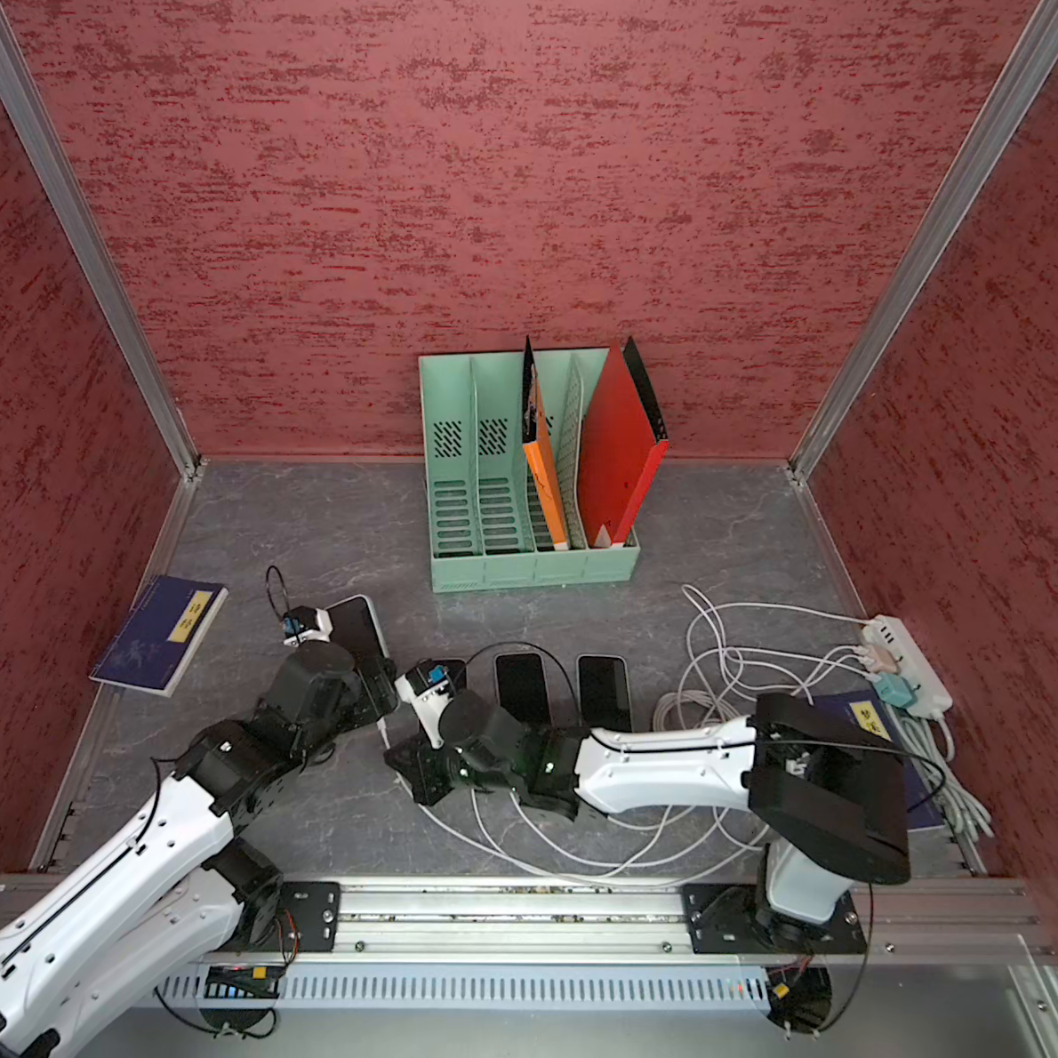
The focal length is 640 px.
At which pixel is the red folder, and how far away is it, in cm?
(618, 481), 92.5 cm
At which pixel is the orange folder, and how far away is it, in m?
(535, 440), 0.829 m
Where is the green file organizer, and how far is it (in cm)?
(489, 530), 112.8 cm
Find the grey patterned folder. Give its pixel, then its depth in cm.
(573, 392), 104.9 cm
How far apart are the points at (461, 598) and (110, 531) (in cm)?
56.3
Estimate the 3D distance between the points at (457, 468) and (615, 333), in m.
0.359
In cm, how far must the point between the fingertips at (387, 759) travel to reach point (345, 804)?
10.7
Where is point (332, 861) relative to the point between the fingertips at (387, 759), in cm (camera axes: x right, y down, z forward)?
-6.8, 12.6, 0.1
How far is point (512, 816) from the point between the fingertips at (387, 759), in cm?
18.4
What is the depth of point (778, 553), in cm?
110.4
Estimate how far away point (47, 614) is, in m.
0.862
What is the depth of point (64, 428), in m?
0.895
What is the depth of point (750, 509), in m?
1.166
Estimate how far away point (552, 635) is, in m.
1.004
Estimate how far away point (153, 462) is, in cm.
115.4
